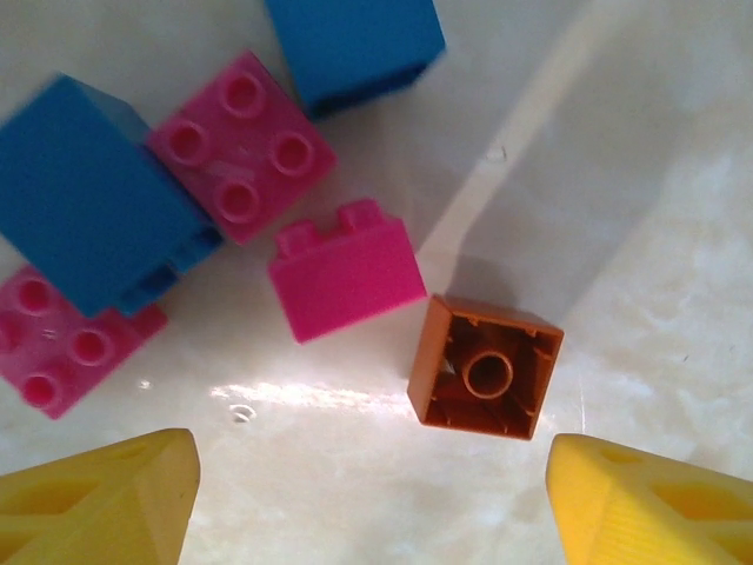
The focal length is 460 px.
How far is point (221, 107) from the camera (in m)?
0.10
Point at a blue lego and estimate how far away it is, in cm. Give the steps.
Pixel: (94, 212)
Opposite edges: (26, 258), (150, 151)
Span in the image = sqrt((150 - 26)^2 + (258 - 151)^2) = 164 px
Physical span ≈ 3.3 cm
Depth = focal length * physical span / span in the image = 460 * 3.3 / 164 = 9.3 cm
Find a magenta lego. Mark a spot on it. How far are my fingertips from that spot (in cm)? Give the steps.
Where the fingertips would meet: at (372, 455), depth ≈ 9.4 cm
Magenta lego: at (346, 268), depth ≈ 10.1 cm
Forward = object depth - fingertip depth = 10.1 - 9.4 = 0.7 cm
Right of the fingertips ≈ -0.6 cm
Down from the fingertips ≈ -3.8 cm
Total distance = sqrt(forward^2 + right^2 + down^2) = sqrt(0.7^2 + (-0.6)^2 + (-3.8)^2) = 3.9 cm
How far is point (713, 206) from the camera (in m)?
0.14
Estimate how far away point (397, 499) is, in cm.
15.0
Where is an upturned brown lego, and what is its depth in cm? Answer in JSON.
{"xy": [486, 367], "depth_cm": 13.0}
